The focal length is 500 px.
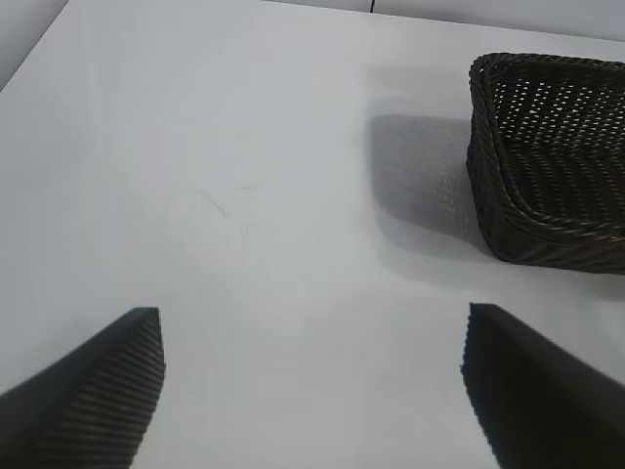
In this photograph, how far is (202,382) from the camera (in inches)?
13.37

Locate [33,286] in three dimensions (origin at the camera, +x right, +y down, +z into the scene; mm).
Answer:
(-206, 47, 369)

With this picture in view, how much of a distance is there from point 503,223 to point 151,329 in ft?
1.086

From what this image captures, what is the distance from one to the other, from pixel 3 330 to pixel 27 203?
0.375ft

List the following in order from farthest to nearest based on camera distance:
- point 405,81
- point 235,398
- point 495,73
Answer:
point 405,81
point 495,73
point 235,398

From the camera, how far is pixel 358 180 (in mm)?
477

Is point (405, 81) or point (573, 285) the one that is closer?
point (573, 285)

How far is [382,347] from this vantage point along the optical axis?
1.217ft

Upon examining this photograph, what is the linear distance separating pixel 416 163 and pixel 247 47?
0.249m

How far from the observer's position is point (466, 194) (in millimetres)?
481

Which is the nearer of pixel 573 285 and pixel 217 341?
pixel 217 341

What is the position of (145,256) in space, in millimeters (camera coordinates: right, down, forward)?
(-136, 27, 396)

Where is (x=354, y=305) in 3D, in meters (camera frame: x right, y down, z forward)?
(0.028, 0.065, 0.390)

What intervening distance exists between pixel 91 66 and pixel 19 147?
13.1 cm

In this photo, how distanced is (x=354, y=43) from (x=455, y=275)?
0.338 m

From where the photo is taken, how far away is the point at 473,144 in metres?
0.467

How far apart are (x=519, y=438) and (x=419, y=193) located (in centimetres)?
38.6

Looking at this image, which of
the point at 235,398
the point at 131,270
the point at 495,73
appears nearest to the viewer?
the point at 235,398

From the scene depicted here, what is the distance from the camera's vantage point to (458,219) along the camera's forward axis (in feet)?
1.510

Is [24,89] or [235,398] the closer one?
[235,398]

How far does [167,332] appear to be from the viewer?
1.176 feet

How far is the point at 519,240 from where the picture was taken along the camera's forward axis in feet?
1.278

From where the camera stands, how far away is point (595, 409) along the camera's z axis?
76 mm
